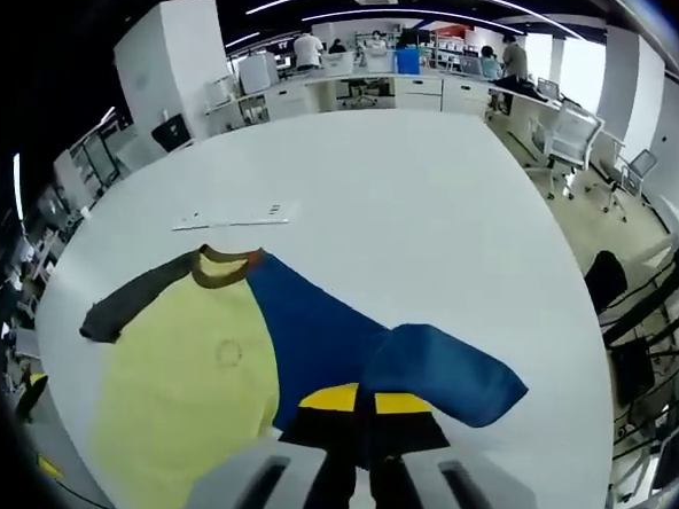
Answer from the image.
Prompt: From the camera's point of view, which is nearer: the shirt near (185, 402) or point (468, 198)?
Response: the shirt near (185, 402)

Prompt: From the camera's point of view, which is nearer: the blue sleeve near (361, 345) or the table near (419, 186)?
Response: the blue sleeve

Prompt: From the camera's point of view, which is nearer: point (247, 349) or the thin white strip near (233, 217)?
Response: point (247, 349)

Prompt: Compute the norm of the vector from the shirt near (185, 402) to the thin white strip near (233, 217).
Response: 31.3 cm

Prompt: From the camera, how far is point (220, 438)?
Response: 16.6 cm

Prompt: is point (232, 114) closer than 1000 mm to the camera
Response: no

